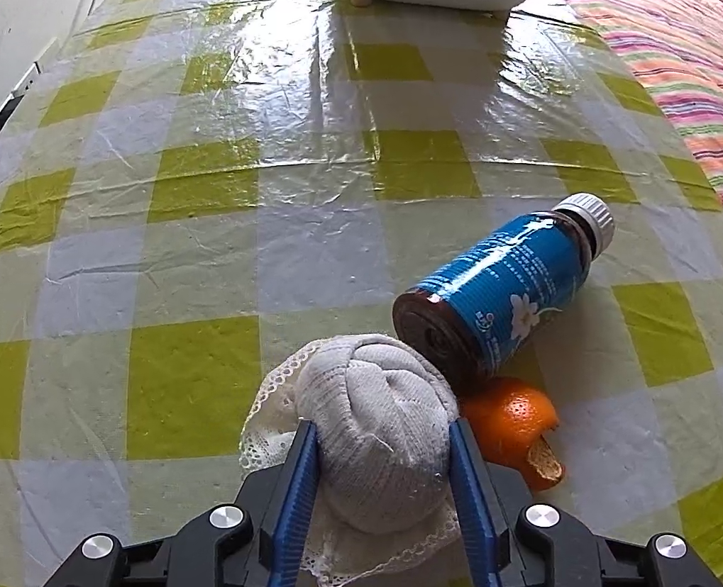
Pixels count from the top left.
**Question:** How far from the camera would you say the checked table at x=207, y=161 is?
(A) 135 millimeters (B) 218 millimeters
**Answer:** B

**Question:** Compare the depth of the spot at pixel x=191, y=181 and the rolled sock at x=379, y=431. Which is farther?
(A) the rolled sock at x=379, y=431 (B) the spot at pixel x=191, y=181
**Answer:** B

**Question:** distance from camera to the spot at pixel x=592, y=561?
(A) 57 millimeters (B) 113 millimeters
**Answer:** A

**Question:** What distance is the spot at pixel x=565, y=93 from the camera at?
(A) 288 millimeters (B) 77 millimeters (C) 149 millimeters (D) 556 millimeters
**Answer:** A

